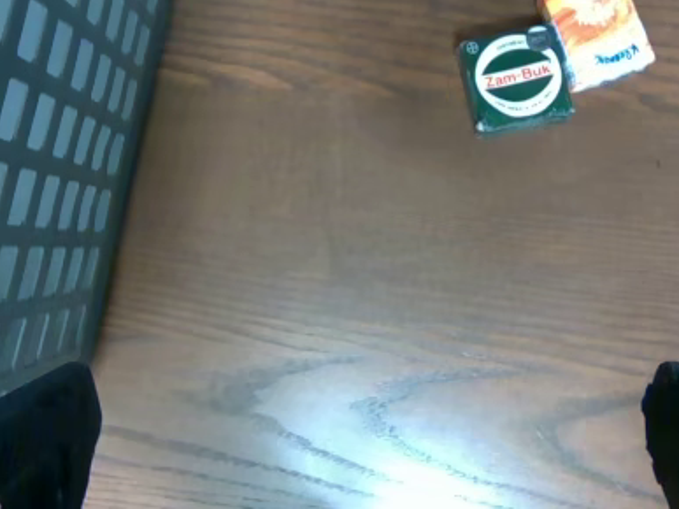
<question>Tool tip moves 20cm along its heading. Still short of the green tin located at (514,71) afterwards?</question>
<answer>yep</answer>
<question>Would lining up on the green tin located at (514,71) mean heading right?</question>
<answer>yep</answer>
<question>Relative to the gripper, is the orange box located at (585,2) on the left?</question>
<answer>nope</answer>
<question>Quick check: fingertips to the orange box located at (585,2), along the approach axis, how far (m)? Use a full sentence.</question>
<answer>The orange box located at (585,2) lies ahead of the gripper tips, along the gripper axis, by 0.321m.</answer>
